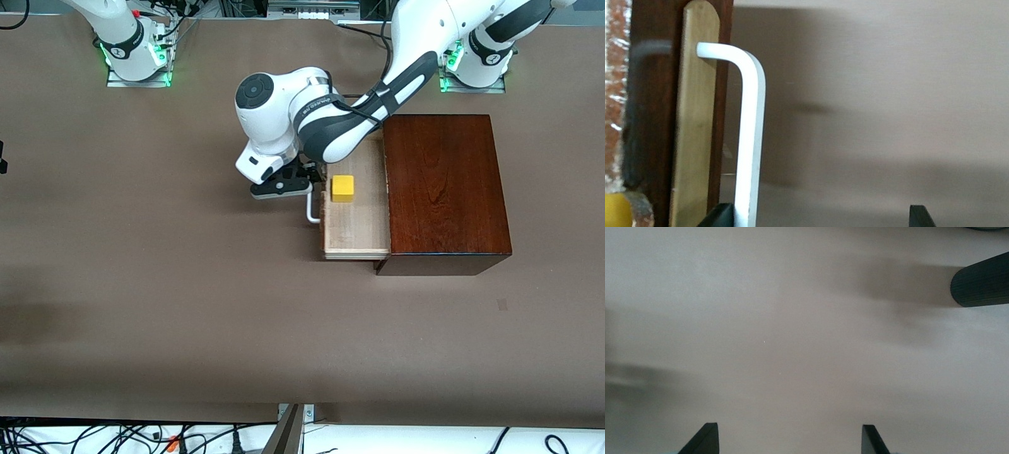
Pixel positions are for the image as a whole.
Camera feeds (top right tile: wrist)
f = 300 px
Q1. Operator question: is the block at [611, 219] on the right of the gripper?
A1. No

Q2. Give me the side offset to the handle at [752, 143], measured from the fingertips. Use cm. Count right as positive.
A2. -3.3

